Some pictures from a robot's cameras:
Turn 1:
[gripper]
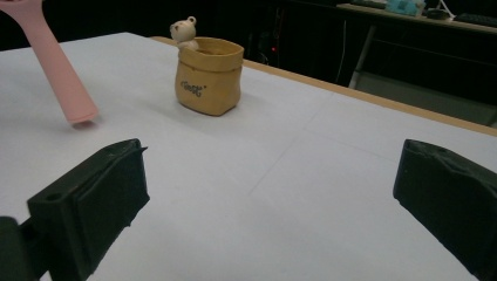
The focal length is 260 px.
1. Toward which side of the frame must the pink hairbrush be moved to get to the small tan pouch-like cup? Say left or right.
right
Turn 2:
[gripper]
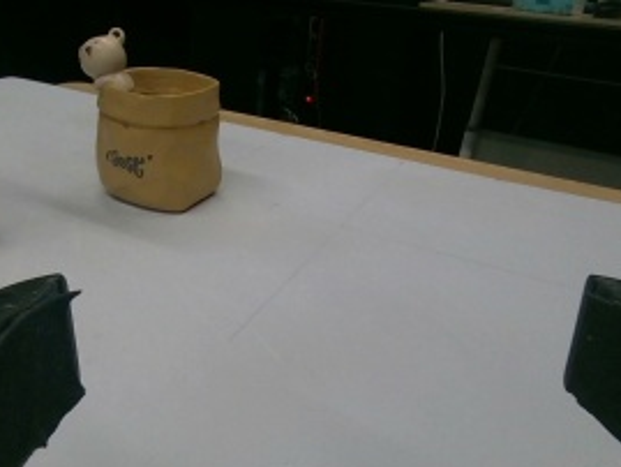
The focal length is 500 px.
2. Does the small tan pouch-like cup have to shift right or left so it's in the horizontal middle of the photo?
right
